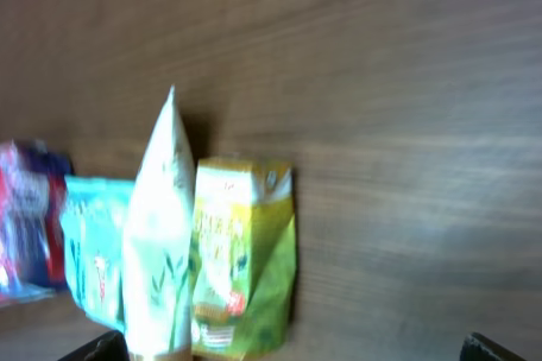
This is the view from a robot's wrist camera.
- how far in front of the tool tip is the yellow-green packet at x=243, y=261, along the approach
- about 5.5 inches
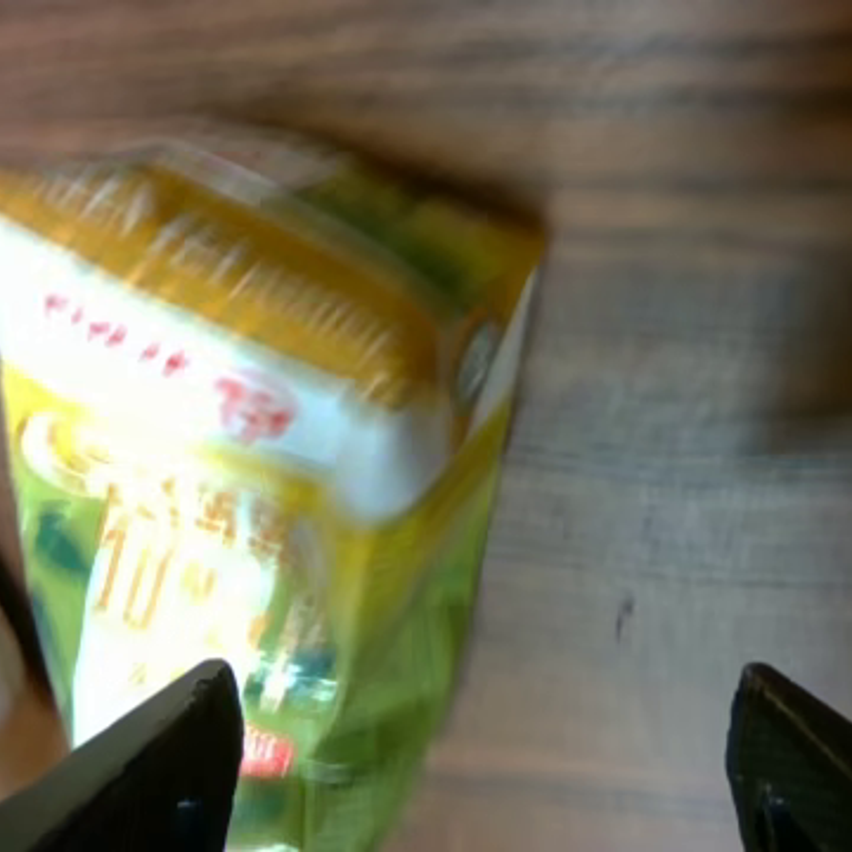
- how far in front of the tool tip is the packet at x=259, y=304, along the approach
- about 0.4 inches
